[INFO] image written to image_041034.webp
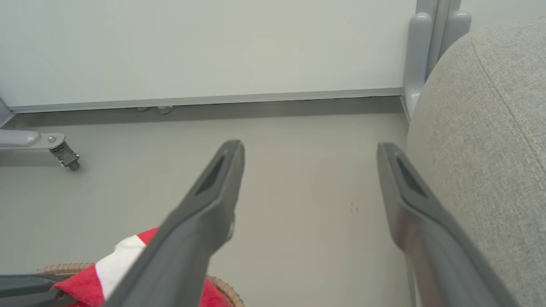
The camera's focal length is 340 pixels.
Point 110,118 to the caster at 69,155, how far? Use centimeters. roughly 18.6 centimetres
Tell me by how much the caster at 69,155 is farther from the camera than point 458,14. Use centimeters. roughly 17.4 centimetres
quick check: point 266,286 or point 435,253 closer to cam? point 435,253
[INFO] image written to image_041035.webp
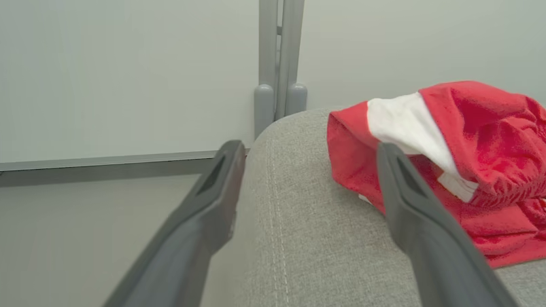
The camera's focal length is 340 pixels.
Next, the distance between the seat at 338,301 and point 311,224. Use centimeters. roughly 6.2 centimetres
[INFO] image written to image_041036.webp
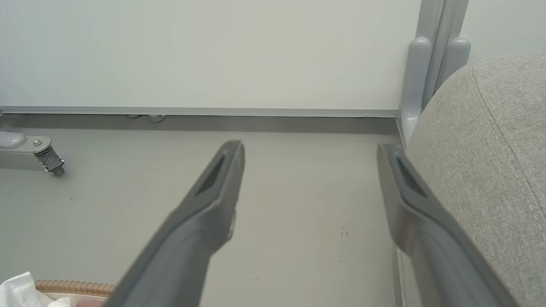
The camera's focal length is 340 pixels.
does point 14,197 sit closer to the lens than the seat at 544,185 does no
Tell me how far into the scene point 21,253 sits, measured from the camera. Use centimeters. roughly 59.8 centimetres
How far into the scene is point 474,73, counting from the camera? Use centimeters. roughly 29.7 centimetres
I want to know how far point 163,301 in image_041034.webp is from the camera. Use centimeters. roughly 6.5 centimetres
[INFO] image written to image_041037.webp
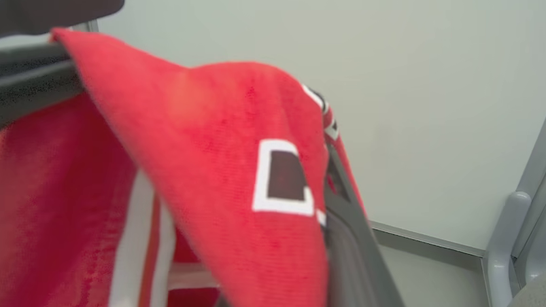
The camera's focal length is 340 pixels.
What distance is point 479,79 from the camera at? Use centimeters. roughly 52.8 centimetres
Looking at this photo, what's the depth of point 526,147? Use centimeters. roughly 54.7 centimetres
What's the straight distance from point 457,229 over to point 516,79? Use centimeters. roughly 32.9 centimetres
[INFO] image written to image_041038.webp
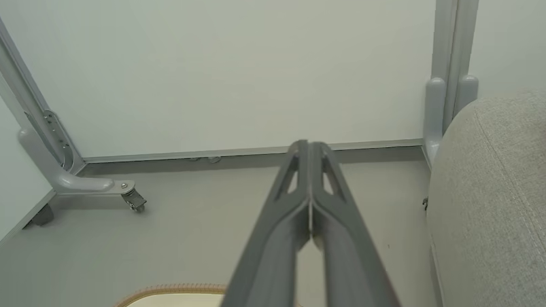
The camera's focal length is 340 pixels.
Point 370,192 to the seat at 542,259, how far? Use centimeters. roughly 53.2 centimetres
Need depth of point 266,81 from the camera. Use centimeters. roughly 75.0 centimetres
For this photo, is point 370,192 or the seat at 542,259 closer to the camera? the seat at 542,259
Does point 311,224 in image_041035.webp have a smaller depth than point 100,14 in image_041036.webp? yes
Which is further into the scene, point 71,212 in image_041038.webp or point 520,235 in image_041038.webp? point 71,212 in image_041038.webp
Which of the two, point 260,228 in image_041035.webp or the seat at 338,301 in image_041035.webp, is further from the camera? point 260,228 in image_041035.webp
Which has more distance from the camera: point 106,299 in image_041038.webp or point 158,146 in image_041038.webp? point 158,146 in image_041038.webp
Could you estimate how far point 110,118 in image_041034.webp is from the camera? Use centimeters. roughly 87.5 centimetres
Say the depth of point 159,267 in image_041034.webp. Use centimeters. roughly 7.0 centimetres
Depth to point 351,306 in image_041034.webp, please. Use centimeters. roughly 45.9 centimetres
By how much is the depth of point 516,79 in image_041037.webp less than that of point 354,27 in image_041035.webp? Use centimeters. 9.9 centimetres
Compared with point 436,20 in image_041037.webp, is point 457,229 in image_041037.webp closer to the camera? no
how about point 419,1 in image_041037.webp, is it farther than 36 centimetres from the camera yes
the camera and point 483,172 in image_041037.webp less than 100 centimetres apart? yes
